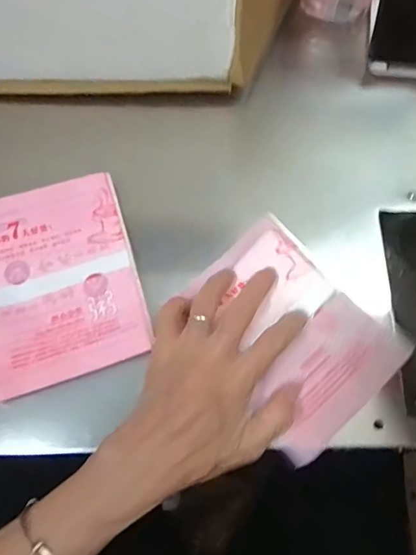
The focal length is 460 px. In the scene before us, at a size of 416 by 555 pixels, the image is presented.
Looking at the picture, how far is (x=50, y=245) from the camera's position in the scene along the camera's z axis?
0.397 meters

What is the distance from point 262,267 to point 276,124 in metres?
0.197

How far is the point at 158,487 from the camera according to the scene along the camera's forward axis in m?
0.305

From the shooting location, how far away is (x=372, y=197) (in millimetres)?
464

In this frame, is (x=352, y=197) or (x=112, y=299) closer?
(x=112, y=299)

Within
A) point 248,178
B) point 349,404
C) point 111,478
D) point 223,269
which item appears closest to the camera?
point 111,478

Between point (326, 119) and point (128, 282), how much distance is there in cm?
27.0

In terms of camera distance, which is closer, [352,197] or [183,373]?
[183,373]

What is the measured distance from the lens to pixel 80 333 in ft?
1.217

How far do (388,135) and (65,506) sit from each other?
1.369 feet

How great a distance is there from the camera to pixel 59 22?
562mm

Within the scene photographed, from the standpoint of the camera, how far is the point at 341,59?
48.4cm

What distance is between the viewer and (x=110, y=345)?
0.365 meters

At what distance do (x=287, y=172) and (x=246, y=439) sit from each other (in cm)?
30.0

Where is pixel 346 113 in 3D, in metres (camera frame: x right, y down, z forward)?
(0.145, -0.172, 0.460)

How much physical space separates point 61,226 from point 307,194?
260 mm

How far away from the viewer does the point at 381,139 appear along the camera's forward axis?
44.9cm

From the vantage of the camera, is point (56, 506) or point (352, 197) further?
point (352, 197)

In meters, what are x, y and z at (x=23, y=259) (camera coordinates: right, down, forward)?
(-0.151, -0.015, 0.395)

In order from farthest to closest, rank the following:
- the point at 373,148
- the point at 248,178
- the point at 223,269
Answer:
the point at 248,178 > the point at 373,148 > the point at 223,269

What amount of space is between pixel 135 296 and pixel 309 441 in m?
0.173

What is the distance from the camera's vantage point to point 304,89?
18.42 inches

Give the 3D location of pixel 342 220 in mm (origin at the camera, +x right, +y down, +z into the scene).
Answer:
(146, -62, 485)
